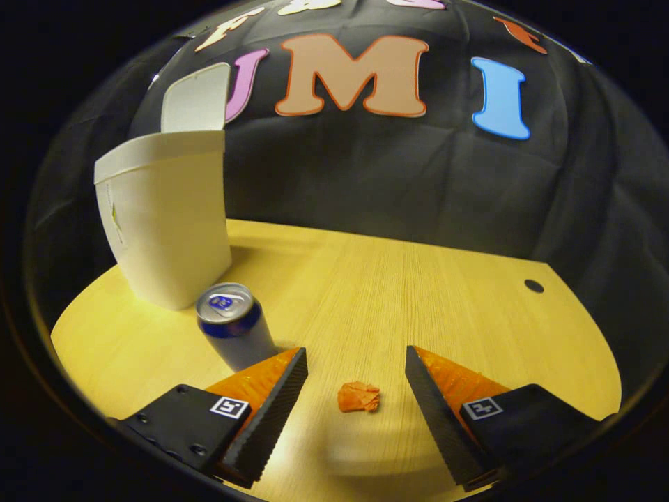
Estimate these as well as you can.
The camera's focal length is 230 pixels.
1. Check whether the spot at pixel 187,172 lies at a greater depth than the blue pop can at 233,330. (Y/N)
Y.
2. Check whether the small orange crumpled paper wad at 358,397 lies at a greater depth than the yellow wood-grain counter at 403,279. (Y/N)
N.
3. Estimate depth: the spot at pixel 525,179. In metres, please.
0.394
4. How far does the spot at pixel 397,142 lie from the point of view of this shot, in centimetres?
46.6
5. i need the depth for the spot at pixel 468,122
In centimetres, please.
38.5
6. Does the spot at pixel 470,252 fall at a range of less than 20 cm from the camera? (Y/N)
N.
